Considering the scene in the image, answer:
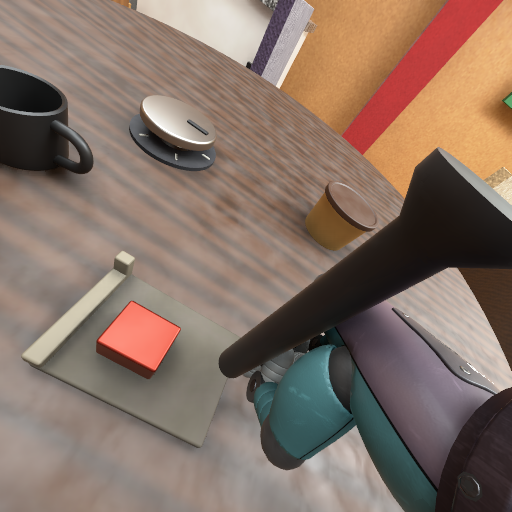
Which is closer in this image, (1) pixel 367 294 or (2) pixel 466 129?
(1) pixel 367 294

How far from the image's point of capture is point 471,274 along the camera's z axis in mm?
1760

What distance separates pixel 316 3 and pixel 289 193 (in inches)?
116.72

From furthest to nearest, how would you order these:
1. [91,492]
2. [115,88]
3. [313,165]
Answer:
1. [313,165]
2. [115,88]
3. [91,492]

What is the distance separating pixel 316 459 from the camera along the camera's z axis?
0.212 metres

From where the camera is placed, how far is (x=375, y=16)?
223.5 cm

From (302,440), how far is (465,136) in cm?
362.0

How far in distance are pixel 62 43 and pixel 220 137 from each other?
27.9 cm

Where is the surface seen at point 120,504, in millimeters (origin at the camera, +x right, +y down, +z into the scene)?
(-81, 149, 145)

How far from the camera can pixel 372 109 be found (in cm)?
248.9

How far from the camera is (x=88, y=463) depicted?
148mm

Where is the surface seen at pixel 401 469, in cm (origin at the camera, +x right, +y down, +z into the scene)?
(3.6, 5.2, 5.9)

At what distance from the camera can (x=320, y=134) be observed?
2.594 feet

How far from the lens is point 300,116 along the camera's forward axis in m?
0.799

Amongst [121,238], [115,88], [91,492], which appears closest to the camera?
[91,492]

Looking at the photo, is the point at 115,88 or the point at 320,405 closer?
the point at 320,405

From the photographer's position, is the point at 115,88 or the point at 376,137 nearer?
the point at 115,88

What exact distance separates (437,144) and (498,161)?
0.662 m

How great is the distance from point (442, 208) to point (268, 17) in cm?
184.9

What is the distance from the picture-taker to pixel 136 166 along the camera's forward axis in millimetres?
311

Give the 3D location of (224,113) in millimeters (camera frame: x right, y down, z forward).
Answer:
(-69, -313, 530)

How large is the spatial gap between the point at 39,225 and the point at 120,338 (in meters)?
0.139

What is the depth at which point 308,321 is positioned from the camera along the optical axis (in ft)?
0.326
